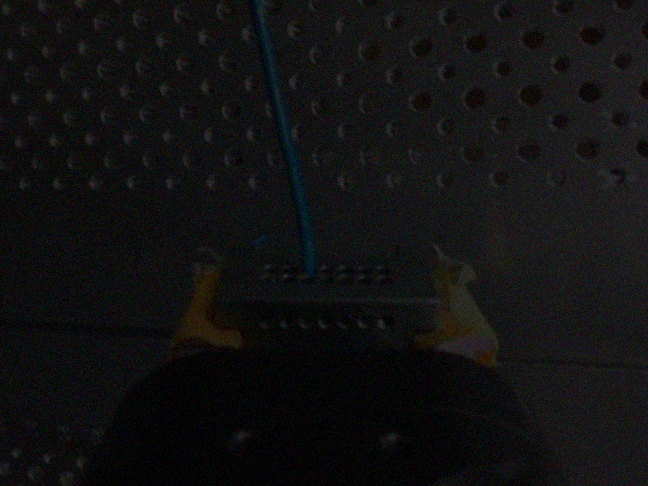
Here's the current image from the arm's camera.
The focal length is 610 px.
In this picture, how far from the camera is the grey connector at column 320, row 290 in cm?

That's 12 centimeters.

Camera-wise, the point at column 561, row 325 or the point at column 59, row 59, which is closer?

the point at column 561, row 325

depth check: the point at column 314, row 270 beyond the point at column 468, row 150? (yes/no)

no

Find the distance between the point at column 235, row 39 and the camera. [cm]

The depth is 27 centimeters.

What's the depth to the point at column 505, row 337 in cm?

I'd say 26 centimeters.

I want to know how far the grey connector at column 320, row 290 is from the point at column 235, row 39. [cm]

It comes to 18 centimeters.

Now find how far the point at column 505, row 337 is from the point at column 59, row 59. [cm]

The distance is about 24 centimeters.

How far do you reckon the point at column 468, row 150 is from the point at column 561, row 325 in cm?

8 centimeters or so.

